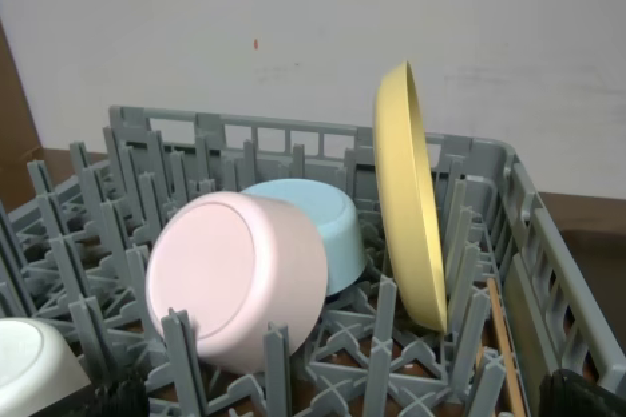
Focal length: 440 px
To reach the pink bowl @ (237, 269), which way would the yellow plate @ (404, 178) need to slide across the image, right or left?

Left.

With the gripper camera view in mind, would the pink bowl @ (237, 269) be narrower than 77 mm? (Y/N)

N.

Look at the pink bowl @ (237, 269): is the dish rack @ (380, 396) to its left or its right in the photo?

Right.

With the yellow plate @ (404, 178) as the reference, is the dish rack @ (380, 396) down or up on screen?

Down.

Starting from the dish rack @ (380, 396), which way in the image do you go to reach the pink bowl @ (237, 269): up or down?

Up.

